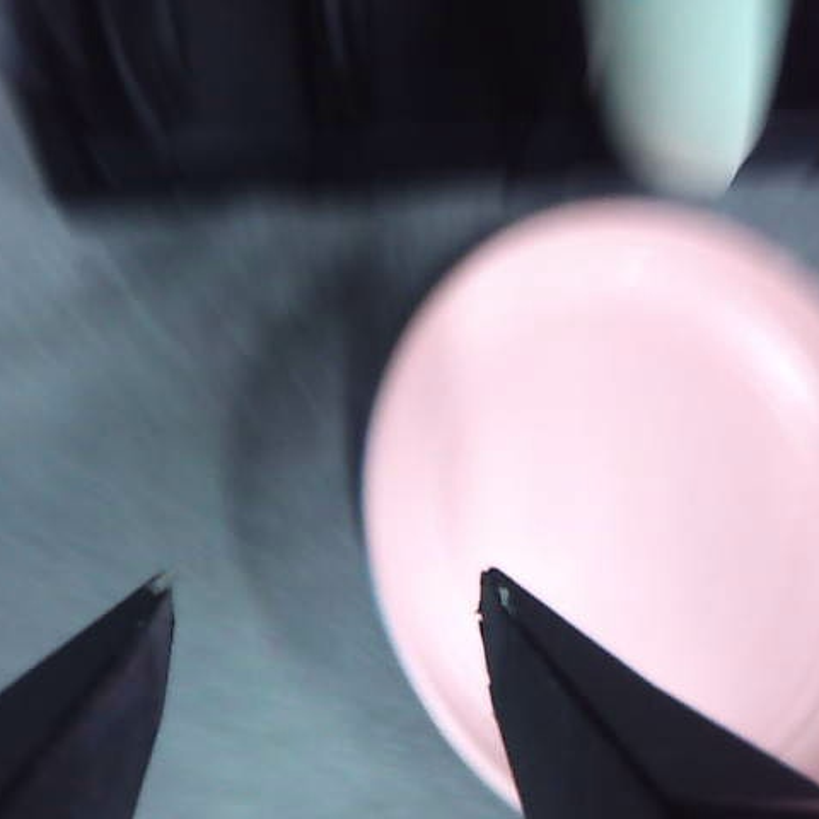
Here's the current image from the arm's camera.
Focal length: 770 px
Measured at the fingertips, my distance to the pink plate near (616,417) is 18.8 centimeters.
